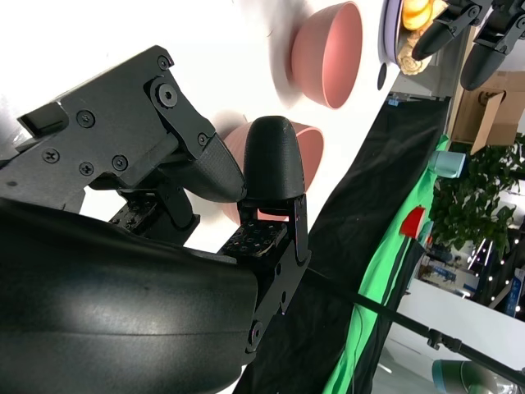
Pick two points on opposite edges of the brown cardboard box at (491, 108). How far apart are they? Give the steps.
Real size ≈ 33.7 cm
Opposite edges: (481, 148), (501, 71)
Size in pixels = √((501 - 481)² + (148 - 71)²) = 80 px
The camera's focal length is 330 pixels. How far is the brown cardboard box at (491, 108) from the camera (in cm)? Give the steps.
Depth = focal length × real size / size in pixels = 330 × 33.7 / 80 = 139.0 cm
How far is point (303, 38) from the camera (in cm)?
36.2
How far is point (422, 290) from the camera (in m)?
1.76
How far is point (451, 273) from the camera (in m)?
4.23
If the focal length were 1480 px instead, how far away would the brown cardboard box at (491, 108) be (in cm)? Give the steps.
Depth = focal length × real size / size in pixels = 1480 × 33.7 / 80 = 623.5 cm
